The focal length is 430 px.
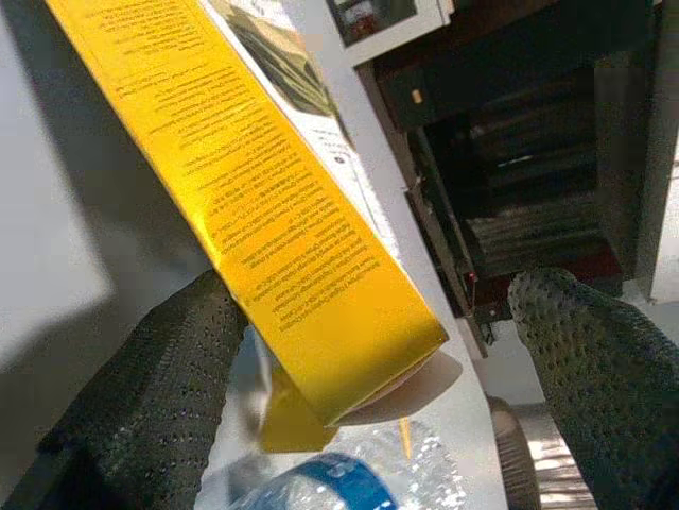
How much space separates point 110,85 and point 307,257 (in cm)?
6.8

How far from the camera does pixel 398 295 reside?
109 mm

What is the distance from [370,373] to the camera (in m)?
0.095

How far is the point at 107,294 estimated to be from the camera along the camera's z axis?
0.111m

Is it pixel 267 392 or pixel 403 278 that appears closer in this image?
pixel 403 278

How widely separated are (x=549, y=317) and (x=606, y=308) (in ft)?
0.042

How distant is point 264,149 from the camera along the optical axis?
0.112 meters

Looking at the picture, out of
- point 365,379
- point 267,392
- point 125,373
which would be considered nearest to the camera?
point 125,373

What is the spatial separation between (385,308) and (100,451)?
0.067 m

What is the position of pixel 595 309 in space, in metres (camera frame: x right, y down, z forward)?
(0.047, 0.010, 0.078)

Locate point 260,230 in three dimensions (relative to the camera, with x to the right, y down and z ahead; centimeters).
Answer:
(-1.9, -0.6, 10.2)

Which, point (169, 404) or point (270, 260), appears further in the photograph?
point (270, 260)

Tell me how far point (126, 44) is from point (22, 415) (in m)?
0.095

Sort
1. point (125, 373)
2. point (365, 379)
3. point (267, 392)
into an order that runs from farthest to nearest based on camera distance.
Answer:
point (267, 392), point (365, 379), point (125, 373)

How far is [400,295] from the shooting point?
0.109 meters

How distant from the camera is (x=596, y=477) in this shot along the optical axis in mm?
70

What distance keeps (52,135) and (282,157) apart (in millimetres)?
60

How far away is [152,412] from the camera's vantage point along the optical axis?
62 mm

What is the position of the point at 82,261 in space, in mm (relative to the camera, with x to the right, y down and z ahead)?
(-66, 2, 108)

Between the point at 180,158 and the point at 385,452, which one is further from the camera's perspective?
the point at 385,452

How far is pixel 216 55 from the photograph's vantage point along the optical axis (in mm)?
123

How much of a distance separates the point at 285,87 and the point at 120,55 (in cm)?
4.9

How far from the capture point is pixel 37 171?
0.344 ft
